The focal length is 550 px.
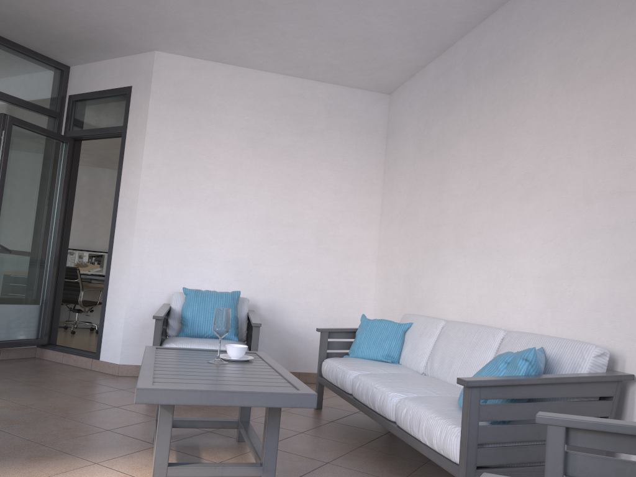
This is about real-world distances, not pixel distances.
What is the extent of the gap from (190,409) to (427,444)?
6.31ft

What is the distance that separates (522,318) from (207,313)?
2.47 m

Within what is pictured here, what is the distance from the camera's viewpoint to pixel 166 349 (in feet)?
10.6

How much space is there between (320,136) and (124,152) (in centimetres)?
183

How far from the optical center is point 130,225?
16.0 ft

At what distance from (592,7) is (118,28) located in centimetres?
357

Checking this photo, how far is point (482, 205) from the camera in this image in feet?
12.1

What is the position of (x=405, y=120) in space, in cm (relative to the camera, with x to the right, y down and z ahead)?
(81, -110, 513)

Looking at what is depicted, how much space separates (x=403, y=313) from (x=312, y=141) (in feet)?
6.12

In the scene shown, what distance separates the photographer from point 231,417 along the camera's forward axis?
3.64m

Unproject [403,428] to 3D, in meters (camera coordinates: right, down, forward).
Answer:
(0.42, 0.93, 2.68)

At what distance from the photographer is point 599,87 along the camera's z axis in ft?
9.13

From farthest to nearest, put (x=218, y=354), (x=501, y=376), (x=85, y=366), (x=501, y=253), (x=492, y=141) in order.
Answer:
(x=85, y=366)
(x=492, y=141)
(x=501, y=253)
(x=218, y=354)
(x=501, y=376)

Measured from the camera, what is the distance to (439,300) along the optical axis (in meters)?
4.14

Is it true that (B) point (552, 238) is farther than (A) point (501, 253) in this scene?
No

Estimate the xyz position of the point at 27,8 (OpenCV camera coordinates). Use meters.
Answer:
(-2.31, -1.82, 4.36)

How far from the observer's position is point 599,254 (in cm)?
266

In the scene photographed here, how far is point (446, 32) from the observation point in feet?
13.7

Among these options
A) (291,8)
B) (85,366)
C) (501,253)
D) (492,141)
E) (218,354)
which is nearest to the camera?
(218,354)

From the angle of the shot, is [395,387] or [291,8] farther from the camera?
[291,8]

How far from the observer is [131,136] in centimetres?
500

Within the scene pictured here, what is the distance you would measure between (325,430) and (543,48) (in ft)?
8.83

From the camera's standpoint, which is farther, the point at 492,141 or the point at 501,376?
the point at 492,141
